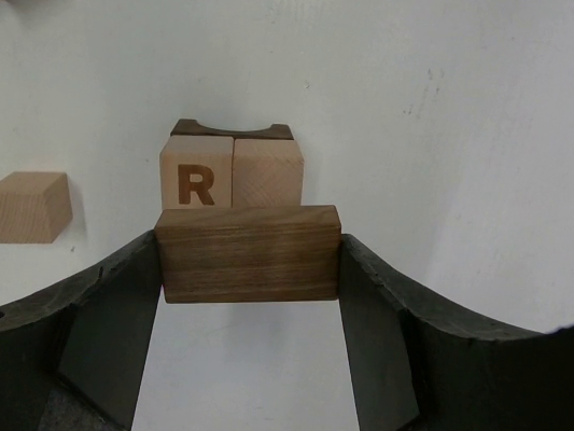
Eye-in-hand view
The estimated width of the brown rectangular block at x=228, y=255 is 3.2 cm.
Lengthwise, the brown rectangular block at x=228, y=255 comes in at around 5.8 cm.
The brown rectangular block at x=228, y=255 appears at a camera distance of 13.8 cm.
